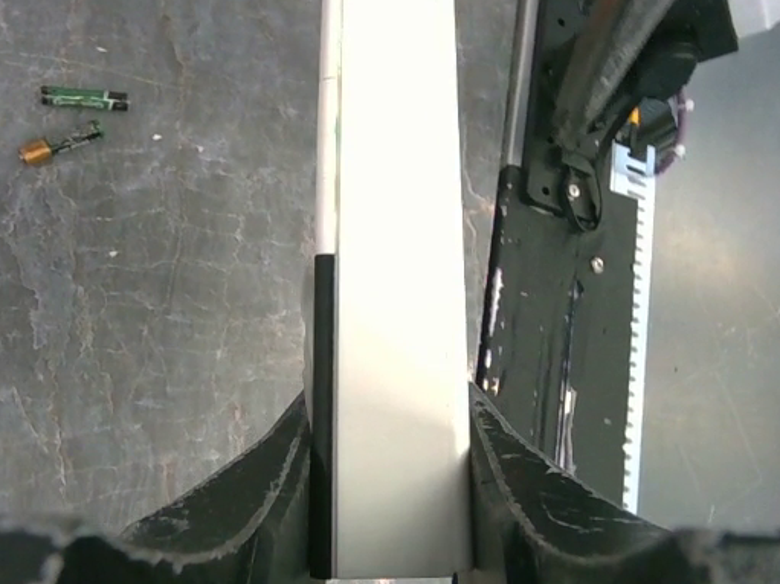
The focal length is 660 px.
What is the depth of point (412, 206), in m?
0.11
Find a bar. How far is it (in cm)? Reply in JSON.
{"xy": [397, 218], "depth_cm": 10.9}
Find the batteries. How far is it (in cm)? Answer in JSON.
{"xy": [83, 96], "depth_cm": 35.3}
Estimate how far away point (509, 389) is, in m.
0.42
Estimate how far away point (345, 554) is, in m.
0.10
